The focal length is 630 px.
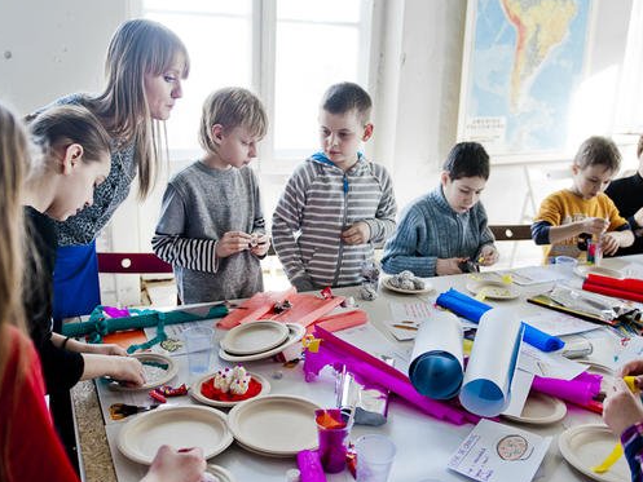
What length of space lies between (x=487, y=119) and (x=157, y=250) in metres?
2.89

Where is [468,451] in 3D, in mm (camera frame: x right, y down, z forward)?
(273, 390, 1154)

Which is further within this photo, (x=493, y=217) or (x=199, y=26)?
(x=493, y=217)

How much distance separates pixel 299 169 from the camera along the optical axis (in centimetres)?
225

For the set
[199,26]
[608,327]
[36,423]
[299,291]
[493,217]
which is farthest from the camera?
[493,217]

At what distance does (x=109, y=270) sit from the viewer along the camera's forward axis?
211 cm

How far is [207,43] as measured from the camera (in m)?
3.85

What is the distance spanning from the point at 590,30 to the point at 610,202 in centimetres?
210

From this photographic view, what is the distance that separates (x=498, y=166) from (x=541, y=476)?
11.8ft

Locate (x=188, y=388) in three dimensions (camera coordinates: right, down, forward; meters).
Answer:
(-0.29, 0.32, 1.34)

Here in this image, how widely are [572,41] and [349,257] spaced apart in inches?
120

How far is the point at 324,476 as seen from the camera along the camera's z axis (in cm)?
104

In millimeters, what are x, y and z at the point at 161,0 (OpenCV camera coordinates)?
(-917, -1373, 3695)

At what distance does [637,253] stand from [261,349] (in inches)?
87.0

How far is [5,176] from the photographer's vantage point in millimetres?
705

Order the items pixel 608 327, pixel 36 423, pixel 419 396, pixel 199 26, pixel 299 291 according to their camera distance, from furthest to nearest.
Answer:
1. pixel 199 26
2. pixel 299 291
3. pixel 608 327
4. pixel 419 396
5. pixel 36 423

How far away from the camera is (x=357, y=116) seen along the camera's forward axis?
218 cm

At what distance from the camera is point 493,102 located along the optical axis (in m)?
4.27

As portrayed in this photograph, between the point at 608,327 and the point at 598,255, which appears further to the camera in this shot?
the point at 598,255

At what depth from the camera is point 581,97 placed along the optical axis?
4.60 m

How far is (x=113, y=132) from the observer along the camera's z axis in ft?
6.34

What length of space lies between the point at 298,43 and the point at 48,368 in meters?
3.21

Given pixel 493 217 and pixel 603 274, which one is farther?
pixel 493 217
